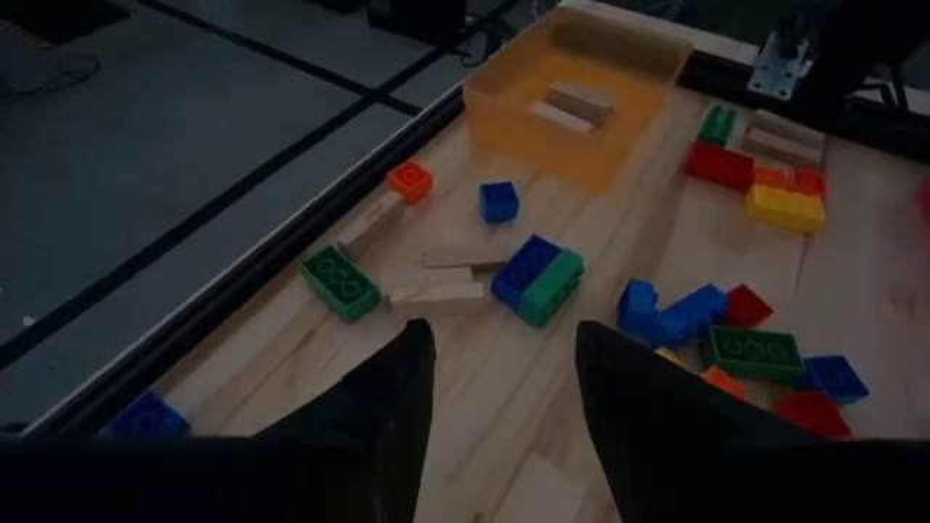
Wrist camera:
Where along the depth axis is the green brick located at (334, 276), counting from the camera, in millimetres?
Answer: Around 380 millimetres.
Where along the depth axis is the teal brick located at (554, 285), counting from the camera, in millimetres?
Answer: Around 367 millimetres.
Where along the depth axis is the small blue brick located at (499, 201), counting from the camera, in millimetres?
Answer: Around 438 millimetres.
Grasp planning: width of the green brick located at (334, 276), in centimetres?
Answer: Around 3.7 centimetres.
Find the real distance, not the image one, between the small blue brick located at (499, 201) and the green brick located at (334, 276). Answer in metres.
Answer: Around 0.163 metres.
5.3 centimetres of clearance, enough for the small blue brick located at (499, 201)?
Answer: Yes.
